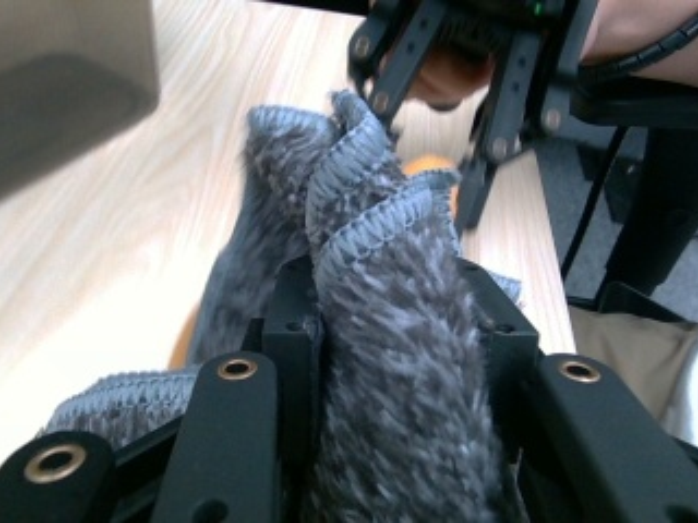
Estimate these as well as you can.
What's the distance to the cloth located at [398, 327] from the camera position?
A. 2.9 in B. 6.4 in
A
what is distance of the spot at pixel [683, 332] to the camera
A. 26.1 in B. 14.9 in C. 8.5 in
B
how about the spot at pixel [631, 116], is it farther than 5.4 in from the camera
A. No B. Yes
B
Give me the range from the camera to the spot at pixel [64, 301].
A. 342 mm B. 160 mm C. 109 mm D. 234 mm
D
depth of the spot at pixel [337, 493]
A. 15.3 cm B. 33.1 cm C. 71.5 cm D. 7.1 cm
D
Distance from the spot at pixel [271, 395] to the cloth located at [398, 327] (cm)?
2.2 cm
